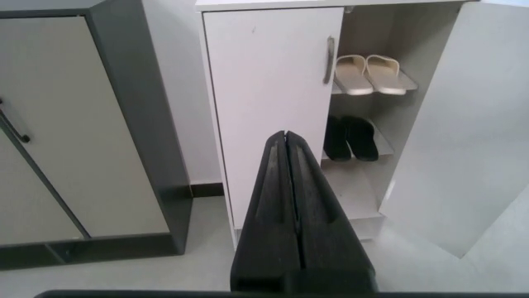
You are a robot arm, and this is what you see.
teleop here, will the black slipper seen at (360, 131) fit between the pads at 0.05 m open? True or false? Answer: False.
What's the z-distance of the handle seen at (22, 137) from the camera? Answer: Approx. 0.544 m.
